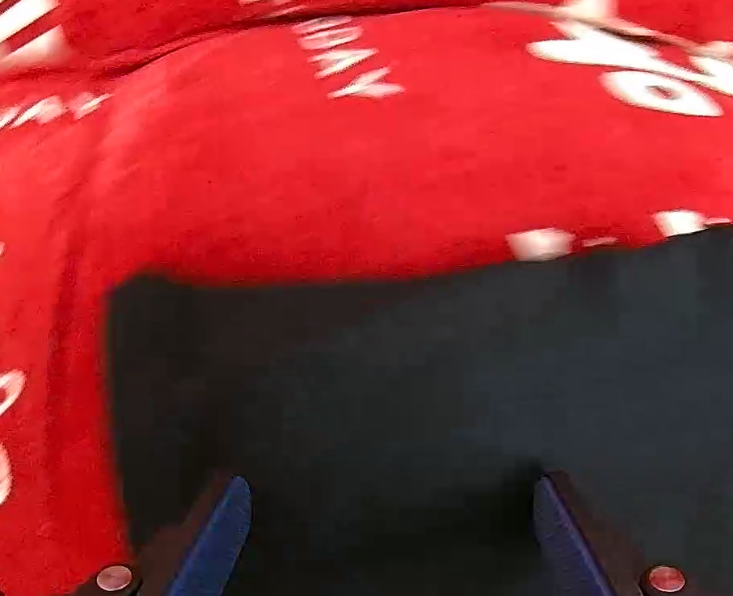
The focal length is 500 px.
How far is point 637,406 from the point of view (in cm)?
13.9

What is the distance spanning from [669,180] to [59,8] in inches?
18.53

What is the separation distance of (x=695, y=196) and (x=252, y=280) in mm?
290

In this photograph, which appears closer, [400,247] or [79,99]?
[400,247]

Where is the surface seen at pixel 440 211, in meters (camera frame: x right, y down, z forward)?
(0.038, -0.045, 0.255)

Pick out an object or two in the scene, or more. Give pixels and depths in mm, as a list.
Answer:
- black pants [467,394]: 137 mm
- red sofa cover [305,175]: 266 mm

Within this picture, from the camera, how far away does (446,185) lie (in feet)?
0.870

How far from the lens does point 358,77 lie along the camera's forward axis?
32.0 centimetres

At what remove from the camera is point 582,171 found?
0.283m

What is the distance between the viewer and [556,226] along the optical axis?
25.5 centimetres

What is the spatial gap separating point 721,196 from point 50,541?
0.463 m

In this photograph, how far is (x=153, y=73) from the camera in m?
0.350

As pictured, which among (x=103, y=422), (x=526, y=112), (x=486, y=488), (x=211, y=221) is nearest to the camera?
(x=486, y=488)

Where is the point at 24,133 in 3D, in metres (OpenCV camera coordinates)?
(-0.259, -0.131, 0.301)

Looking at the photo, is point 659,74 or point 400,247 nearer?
point 400,247

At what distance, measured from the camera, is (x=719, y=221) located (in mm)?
275

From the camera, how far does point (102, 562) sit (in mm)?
182

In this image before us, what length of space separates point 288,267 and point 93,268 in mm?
120
